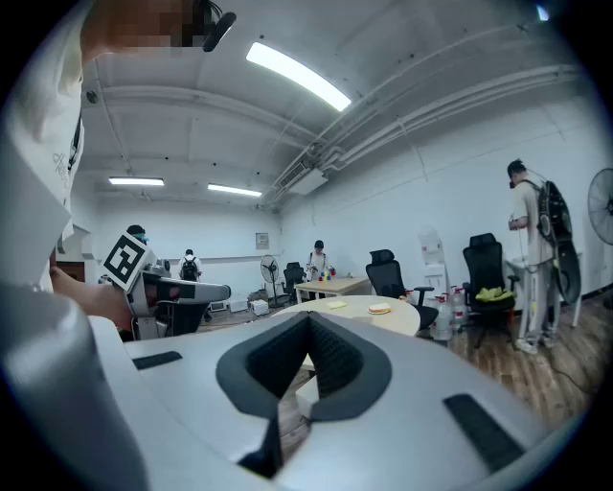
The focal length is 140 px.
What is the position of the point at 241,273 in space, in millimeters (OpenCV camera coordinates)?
(-1981, 951, 4043)

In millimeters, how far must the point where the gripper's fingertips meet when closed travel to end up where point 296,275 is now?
3390

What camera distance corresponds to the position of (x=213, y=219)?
3.737 metres

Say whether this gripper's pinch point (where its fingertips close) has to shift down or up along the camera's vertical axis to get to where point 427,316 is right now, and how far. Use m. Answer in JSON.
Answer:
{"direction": "down", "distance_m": 0.636}

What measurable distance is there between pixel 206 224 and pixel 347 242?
3780mm

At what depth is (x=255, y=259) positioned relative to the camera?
4366mm

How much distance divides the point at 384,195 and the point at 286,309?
2242 millimetres

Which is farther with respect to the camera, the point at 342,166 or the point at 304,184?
the point at 304,184

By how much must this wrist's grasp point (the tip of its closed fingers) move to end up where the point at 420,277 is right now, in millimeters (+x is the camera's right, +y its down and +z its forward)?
(1590, 449, 1597)

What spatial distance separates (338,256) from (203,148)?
349.7 cm

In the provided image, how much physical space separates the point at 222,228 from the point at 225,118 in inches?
117.69

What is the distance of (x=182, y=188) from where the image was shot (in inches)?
118.09

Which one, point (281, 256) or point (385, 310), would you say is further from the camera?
point (281, 256)

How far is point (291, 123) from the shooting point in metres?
1.988

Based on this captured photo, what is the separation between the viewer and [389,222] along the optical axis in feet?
7.018

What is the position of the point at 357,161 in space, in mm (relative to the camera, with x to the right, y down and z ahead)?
(990, -1609, 2602)

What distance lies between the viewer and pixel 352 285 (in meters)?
1.797

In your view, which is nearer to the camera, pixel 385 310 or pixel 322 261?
pixel 385 310

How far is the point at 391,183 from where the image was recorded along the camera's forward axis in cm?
209.0

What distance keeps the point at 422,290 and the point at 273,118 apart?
3234mm

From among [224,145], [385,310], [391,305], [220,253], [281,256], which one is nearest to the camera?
[385,310]

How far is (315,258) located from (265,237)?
8.198 ft

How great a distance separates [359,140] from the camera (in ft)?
7.139

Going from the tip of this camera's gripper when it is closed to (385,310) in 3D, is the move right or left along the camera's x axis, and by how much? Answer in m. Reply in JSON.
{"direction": "right", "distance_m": 0.472}

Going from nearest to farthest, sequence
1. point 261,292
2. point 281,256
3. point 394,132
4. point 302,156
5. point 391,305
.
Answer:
1. point 391,305
2. point 394,132
3. point 302,156
4. point 261,292
5. point 281,256

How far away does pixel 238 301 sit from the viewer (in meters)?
3.327

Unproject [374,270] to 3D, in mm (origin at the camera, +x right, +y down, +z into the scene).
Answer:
(749, 326, 1525)
